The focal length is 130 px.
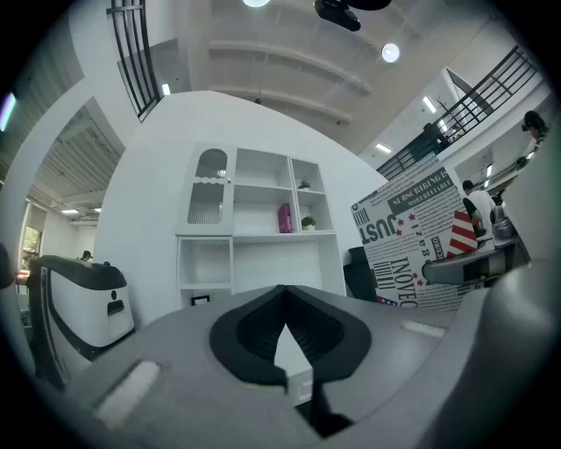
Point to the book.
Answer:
(421, 238)

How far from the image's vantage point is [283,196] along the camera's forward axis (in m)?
0.977

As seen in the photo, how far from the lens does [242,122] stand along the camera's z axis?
134.3 centimetres

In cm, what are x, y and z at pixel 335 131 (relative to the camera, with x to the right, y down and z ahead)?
(197.6, -340.9, 416.7)

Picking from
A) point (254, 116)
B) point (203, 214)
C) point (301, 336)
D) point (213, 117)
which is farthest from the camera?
point (254, 116)

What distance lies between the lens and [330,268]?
0.941m

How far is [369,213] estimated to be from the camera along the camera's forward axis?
0.683 feet

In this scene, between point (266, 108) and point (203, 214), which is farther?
point (266, 108)

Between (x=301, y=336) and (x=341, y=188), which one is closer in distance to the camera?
(x=301, y=336)

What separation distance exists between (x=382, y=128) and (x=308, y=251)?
18.228 feet

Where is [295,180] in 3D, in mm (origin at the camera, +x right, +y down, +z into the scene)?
(130, -405, 1228)

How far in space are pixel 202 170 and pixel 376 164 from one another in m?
6.160

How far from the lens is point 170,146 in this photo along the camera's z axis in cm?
97.3

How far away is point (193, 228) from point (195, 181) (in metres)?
0.285

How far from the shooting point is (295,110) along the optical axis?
3515mm

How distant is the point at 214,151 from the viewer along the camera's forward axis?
0.773 meters

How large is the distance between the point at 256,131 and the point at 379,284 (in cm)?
170.1

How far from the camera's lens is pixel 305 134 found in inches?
62.81
